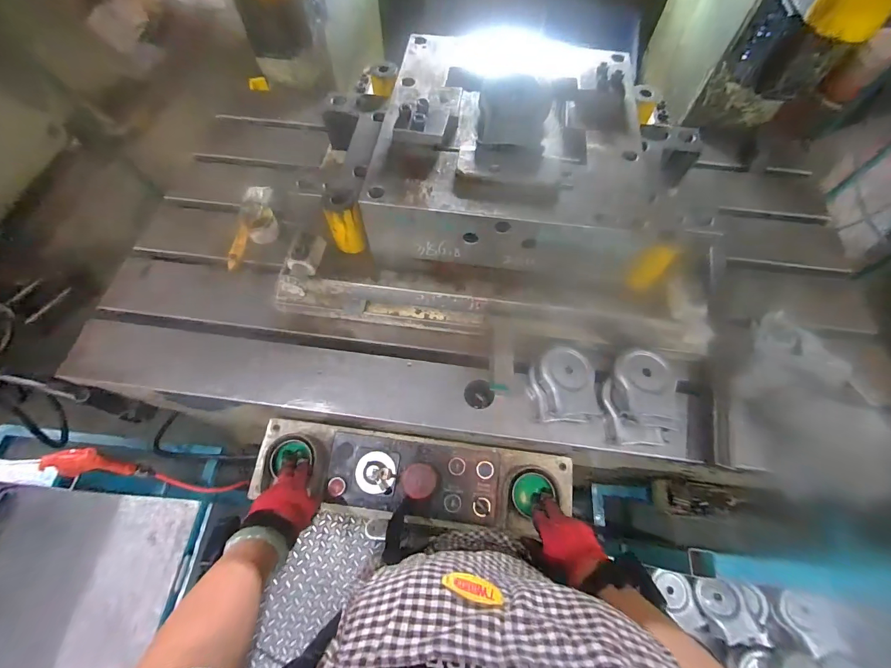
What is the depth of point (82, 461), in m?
0.65
